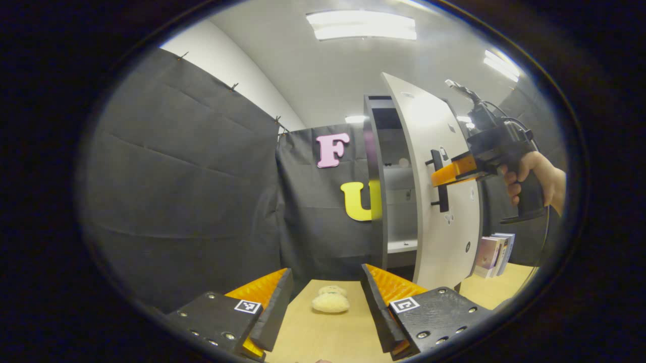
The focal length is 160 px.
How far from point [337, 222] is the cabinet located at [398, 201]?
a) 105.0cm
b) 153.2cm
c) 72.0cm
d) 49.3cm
d
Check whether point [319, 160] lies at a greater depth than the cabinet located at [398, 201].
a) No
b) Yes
b
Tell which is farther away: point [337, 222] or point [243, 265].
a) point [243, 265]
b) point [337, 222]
b
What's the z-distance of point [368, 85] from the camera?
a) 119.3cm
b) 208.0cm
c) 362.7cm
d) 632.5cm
b
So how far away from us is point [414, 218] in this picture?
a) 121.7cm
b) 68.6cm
b
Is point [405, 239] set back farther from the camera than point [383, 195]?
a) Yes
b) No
a
